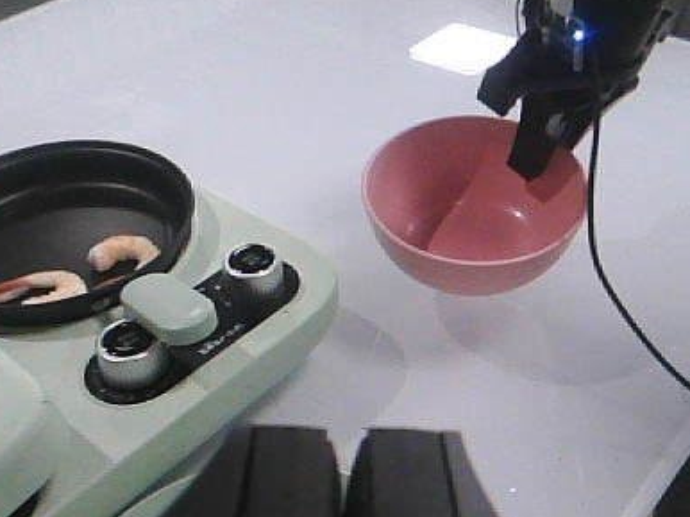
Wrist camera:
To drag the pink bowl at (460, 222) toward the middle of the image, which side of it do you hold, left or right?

Left

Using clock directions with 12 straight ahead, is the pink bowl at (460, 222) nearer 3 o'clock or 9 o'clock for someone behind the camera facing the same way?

3 o'clock

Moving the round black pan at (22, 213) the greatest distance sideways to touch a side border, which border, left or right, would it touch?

Right

